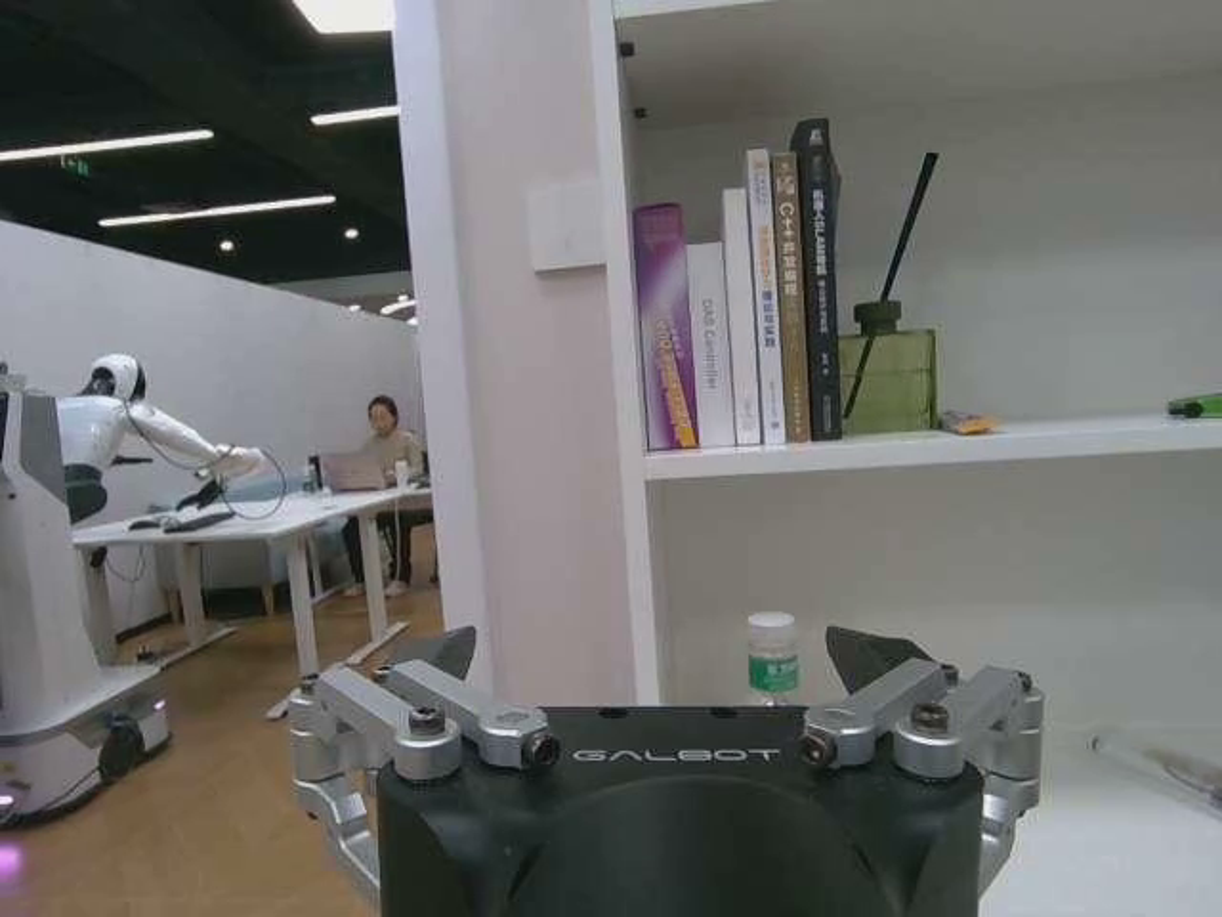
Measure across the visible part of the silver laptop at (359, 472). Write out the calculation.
Physical size ≈ 30.4 cm
Opposite edges: (323, 472), (382, 472)
Size in the image = 382 - 323 = 59 px
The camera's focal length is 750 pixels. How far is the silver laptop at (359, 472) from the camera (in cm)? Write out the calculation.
Distance = focal length × physical size / size in the image = 750 × 30.4 / 59 = 386.4 cm
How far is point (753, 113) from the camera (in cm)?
75.6
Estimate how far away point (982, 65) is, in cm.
67.5
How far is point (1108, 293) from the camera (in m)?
0.760
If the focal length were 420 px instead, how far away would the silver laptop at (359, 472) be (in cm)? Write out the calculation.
Distance = focal length × physical size / size in the image = 420 × 30.4 / 59 = 216.4 cm
